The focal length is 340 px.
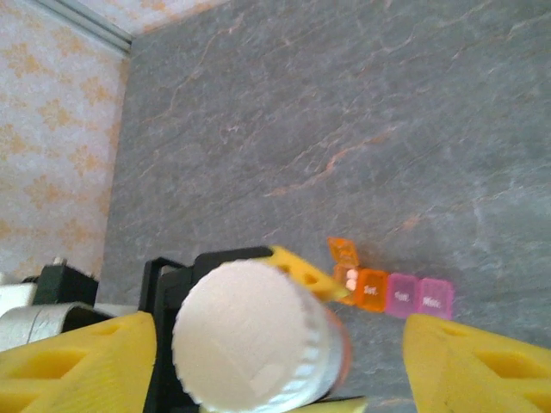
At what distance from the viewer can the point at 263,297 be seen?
8.9cm

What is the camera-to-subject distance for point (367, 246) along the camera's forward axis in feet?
1.199

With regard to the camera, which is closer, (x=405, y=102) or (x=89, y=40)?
(x=405, y=102)

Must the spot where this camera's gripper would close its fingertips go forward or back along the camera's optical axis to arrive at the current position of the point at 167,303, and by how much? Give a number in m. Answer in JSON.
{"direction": "forward", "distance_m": 0.063}

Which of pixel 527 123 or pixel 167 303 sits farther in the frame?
pixel 527 123

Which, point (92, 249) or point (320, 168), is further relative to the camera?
point (92, 249)

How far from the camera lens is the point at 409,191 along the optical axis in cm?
34.9

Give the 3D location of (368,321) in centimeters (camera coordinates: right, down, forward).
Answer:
(9.4, 12.4, 35.4)

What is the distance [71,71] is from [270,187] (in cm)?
47.8

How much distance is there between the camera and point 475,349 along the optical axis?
70 millimetres

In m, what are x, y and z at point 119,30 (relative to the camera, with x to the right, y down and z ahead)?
(-0.321, -0.348, 0.669)

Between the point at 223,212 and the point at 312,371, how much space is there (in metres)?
0.404

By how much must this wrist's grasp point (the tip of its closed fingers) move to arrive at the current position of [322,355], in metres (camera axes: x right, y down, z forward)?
(0.012, 0.007, 0.000)

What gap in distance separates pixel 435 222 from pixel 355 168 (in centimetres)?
10.3

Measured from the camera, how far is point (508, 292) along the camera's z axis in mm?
293

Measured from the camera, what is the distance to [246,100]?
48.6 cm

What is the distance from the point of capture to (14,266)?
21.96 inches

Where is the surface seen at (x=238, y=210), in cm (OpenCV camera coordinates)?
(-5.7, 0.9, 46.7)

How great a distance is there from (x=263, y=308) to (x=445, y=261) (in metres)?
0.288

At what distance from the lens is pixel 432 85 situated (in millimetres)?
351

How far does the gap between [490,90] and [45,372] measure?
38.5 centimetres

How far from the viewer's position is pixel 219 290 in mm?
94

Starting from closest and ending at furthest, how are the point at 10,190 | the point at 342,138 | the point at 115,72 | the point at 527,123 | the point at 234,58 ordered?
the point at 527,123
the point at 342,138
the point at 234,58
the point at 10,190
the point at 115,72

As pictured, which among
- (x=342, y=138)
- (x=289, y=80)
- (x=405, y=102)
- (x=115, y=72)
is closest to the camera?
(x=405, y=102)

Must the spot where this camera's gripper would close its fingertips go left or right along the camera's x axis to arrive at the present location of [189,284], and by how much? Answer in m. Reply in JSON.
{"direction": "left", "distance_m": 0.042}

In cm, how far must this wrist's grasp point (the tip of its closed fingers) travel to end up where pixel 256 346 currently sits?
1.1

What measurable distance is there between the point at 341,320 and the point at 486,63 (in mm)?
301
